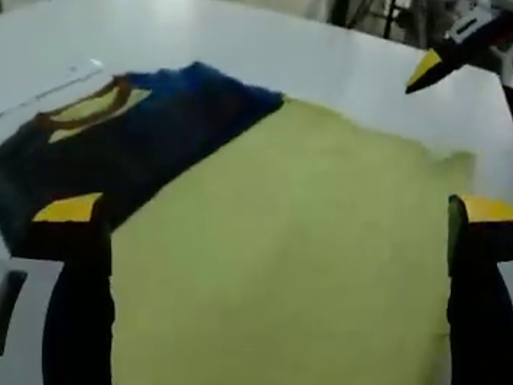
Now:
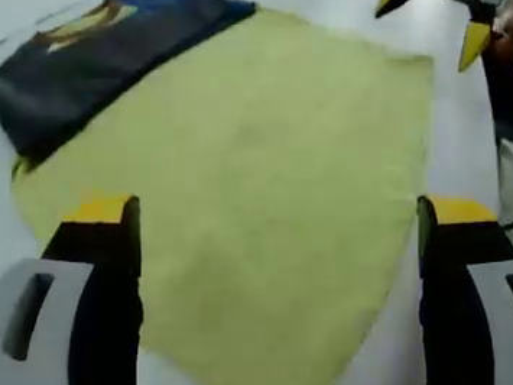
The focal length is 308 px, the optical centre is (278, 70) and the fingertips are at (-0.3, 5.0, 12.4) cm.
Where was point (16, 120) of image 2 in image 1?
[14, 230]
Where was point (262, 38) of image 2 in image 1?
[292, 139]
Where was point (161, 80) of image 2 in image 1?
[177, 196]
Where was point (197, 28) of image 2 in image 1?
[217, 127]
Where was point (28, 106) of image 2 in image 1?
[27, 213]
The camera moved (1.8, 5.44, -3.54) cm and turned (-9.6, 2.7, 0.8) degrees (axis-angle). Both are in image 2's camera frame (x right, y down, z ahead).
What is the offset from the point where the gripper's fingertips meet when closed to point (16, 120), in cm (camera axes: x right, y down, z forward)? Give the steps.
In image 1: (14, 230)
Lens distortion: too large to triangulate
Depth: about 18.5 cm
Right of the camera: about -21.9 cm
Down from the camera: about 4.2 cm
From the fingertips = (right, down, depth) - fingertips = (-21.9, 4.2, 18.5) - (-0.3, 5.0, 12.4) = (-21.6, -0.8, 6.1) cm
Between the fingers? no
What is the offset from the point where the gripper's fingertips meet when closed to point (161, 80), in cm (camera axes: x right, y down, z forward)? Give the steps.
In image 1: (177, 196)
Lens distortion: too large to triangulate
Depth: about 26.2 cm
Right of the camera: about -10.5 cm
Down from the camera: about 0.9 cm
From the fingertips = (right, down, depth) - fingertips = (-10.5, 0.9, 26.2) - (-0.3, 5.0, 12.4) = (-10.2, -4.1, 13.8) cm
Between the fingers? no
